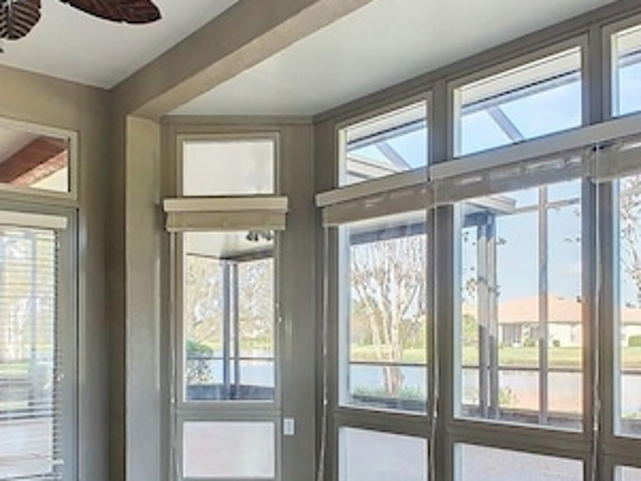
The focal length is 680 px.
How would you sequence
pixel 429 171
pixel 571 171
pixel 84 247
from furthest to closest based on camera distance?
pixel 84 247
pixel 429 171
pixel 571 171

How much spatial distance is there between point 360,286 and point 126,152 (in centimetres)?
203

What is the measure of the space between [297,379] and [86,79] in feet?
9.02

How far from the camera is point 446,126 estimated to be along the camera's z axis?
178 inches

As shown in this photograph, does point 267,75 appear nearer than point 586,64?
No

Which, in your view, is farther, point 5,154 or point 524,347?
point 5,154

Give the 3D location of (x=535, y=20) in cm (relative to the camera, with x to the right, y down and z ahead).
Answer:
(119, -119, 393)

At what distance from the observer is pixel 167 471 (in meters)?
5.09

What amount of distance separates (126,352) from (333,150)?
2.17 meters

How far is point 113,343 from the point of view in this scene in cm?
522

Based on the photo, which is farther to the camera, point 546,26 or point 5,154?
point 5,154

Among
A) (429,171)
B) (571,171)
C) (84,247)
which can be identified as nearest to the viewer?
(571,171)

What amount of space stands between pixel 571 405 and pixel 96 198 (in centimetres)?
378

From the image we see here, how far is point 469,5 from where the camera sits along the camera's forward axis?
3.79 metres

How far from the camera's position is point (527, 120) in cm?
408

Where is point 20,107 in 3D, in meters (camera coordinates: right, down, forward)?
(-2.16, -0.93, 5.14)

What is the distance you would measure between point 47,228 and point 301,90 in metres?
2.12

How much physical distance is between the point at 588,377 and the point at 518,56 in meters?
1.92

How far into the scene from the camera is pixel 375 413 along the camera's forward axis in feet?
15.5

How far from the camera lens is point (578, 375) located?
3.62 meters

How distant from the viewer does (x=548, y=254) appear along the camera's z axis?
12.8ft

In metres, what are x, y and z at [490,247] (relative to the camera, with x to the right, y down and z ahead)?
(1.06, 0.06, 4.25)

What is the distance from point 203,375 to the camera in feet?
17.1
